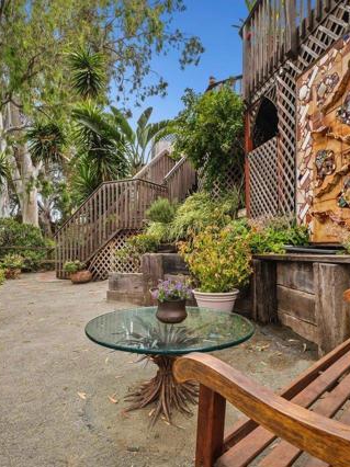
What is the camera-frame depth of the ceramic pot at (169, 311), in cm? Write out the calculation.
Opposite edges: (155, 312), (187, 312)
True size parallel to the image plane ≈ 22.7 cm
Size in the image = 187 - 155 = 32 px
Focal length ≈ 300 px
Distance = focal length · true size / size in the image = 300 · 22.7 / 32 = 212.8 cm
